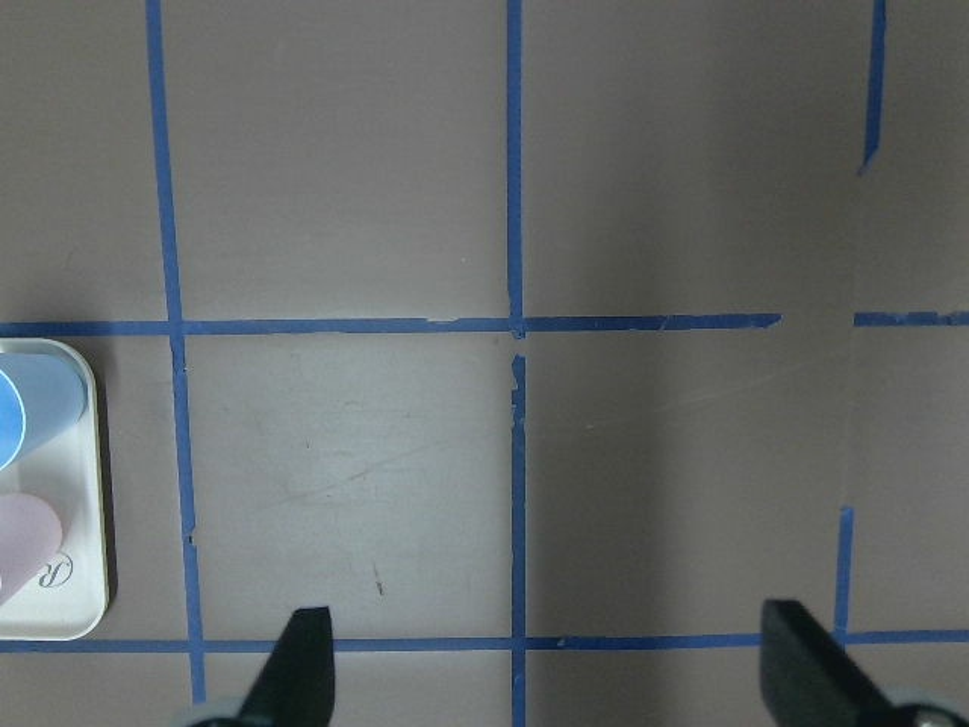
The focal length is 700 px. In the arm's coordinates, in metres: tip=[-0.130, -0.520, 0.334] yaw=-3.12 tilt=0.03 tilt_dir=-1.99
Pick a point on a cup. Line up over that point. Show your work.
Cup: at (41, 390)
Spot straight below the gripper: (504, 403)
Error right in the image ≈ -0.296 m
Error up in the image ≈ 0.023 m
Image right, in the arm's axes = (cos(yaw), sin(yaw)) = (cos(-3.12), sin(-3.12)) = (-1.000, -0.022)
Image up, in the arm's axes = (-sin(yaw), cos(yaw)) = (0.022, -1.000)
Move = error right × image right + error up × image up = -0.296 × (-1.000, -0.022) + 0.023 × (0.022, -1.000) = (0.297, -0.016) m
Target = tip + move = (-0.130, -0.520) + (0.297, -0.016) = (0.167, -0.536) m
Length of the move = √(0.297² + (-0.016)²) = 0.297 m
Lined up to begin with (within 0.02 m)? 0.297 ≥ 0.02, so no
